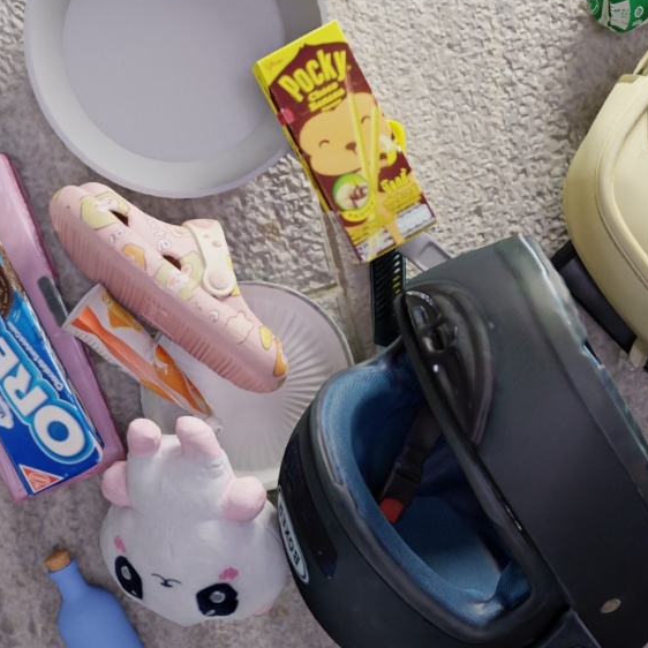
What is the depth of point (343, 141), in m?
0.684
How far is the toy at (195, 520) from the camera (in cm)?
71.7
